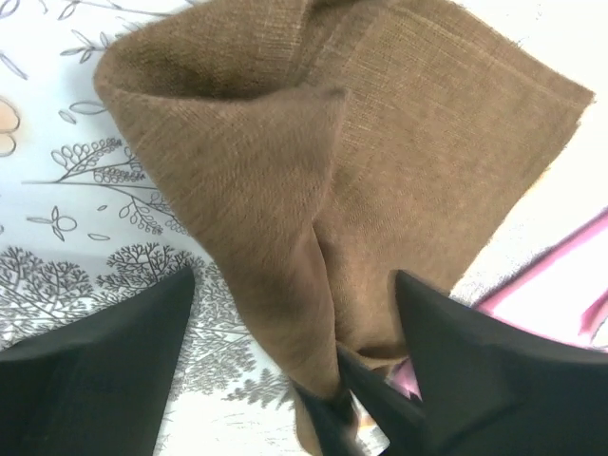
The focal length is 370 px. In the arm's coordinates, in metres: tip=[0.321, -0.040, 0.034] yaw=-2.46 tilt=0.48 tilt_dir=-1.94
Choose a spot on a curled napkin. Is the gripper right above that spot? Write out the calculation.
Curled napkin: at (387, 142)
Spot straight below the gripper: (293, 276)
Offset right in the image: about 0.047 m
Offset up in the image: about 0.043 m
Image right, in the arm's axes = (cos(yaw), sin(yaw)) = (cos(-2.46), sin(-2.46)) = (-0.777, -0.630)
Image up, in the arm's axes = (-sin(yaw), cos(yaw)) = (0.630, -0.777)
Move = offset right * image right + offset up * image up = 0.047 * (-0.777, -0.630) + 0.043 * (0.630, -0.777) = (-0.009, -0.063) m
Target = tip + move = (0.321, -0.040) + (-0.009, -0.063) = (0.312, -0.103) m
Distance to move = sqrt((-0.009)^2 + (-0.063)^2) = 0.064 m
Lined up (within 0.02 m)? 0.064 >= 0.02, so no
